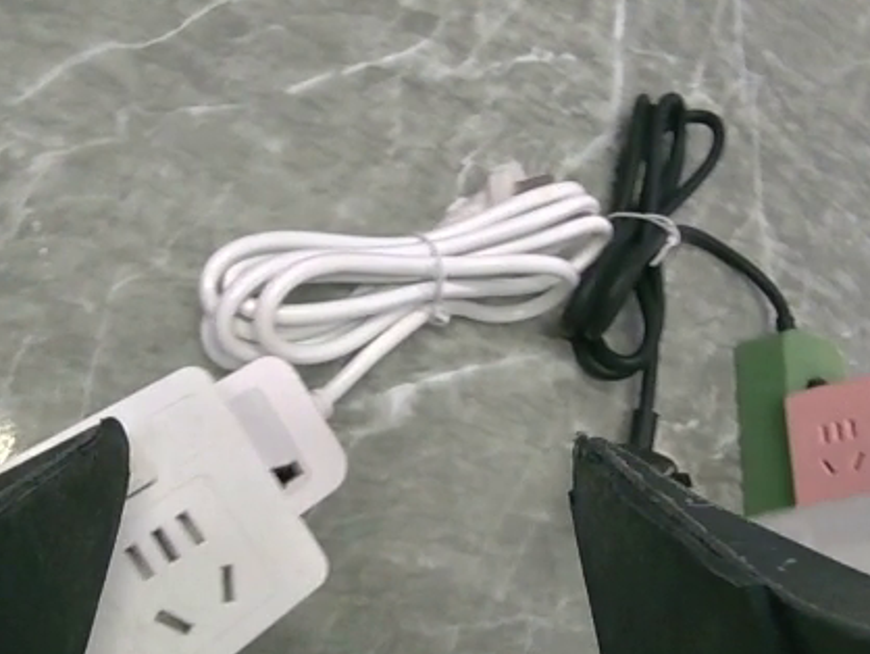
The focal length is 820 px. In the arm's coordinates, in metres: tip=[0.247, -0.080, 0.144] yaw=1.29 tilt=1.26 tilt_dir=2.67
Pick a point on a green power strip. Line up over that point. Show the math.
Green power strip: at (783, 363)
Where the gripper would land: (261, 481)
Gap right in the picture ≈ 0.284 m
Gap up in the picture ≈ 0.093 m
Picture right, in the arm's axes = (cos(yaw), sin(yaw)) = (cos(1.29), sin(1.29)) = (0.277, 0.961)
Picture up, in the arm's axes = (-sin(yaw), cos(yaw)) = (-0.961, 0.277)
Move = gap right * picture right + gap up * picture up = 0.284 * (0.277, 0.961) + 0.093 * (-0.961, 0.277) = (-0.011, 0.299) m
New position = tip + move = (0.247, -0.080) + (-0.011, 0.299) = (0.236, 0.219) m
Distance to move = sqrt((-0.011)^2 + 0.299^2) = 0.299 m
Lined up before the move (within 0.02 m)? 0.299 >= 0.02, so no
